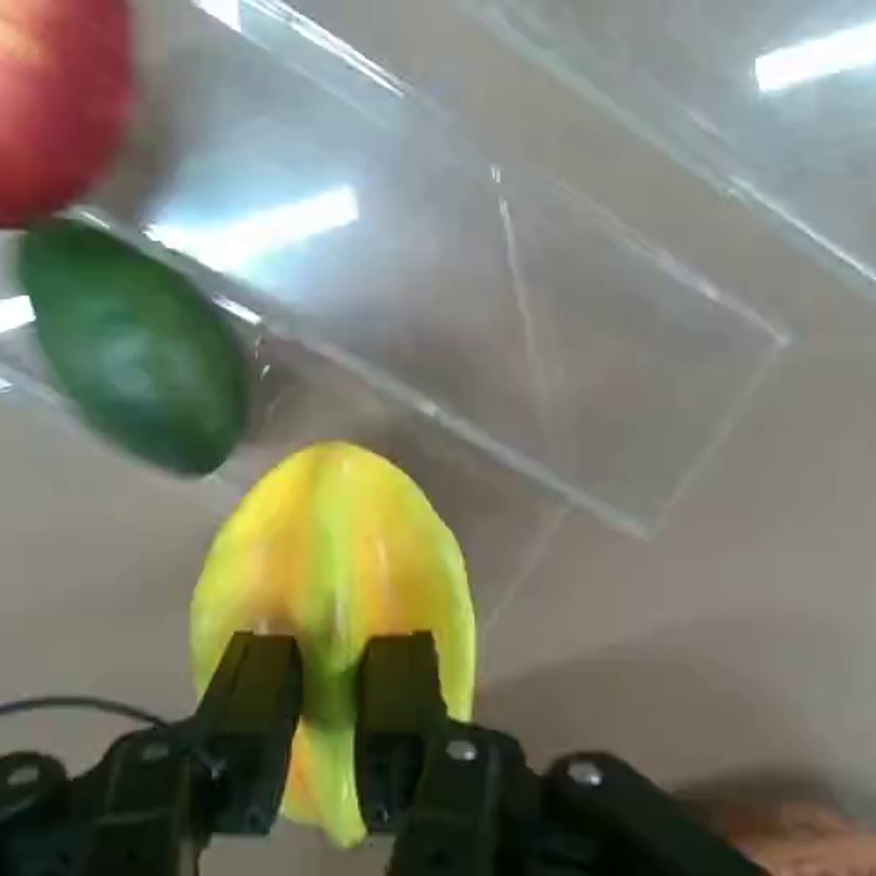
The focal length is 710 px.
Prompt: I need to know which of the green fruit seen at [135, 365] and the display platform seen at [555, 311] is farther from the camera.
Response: It's the display platform.

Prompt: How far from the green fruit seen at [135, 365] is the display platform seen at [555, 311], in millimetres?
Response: Around 178 mm, point to point.

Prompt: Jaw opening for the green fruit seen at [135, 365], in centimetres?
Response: 5.5 cm or so.

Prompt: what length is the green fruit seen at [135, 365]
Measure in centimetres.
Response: Maybe 9.5 cm.

